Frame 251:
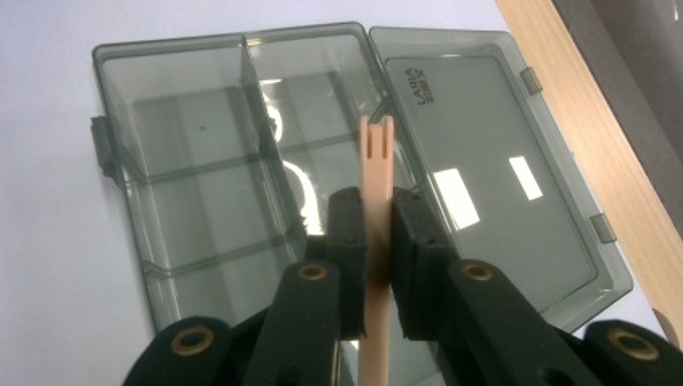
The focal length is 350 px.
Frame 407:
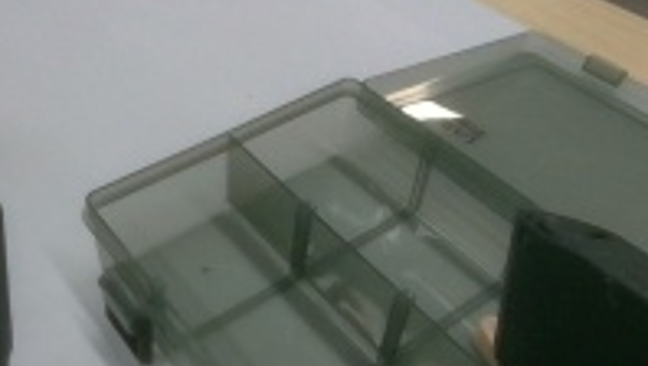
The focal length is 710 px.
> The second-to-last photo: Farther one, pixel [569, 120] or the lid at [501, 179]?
Pixel [569, 120]
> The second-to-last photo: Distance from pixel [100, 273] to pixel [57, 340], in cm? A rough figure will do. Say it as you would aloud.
Three centimetres
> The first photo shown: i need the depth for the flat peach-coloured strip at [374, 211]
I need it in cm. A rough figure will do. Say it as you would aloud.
Nine centimetres
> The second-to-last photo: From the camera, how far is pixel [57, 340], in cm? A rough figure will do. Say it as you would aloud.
Fifteen centimetres
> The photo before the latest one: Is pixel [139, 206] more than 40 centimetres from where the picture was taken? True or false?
False
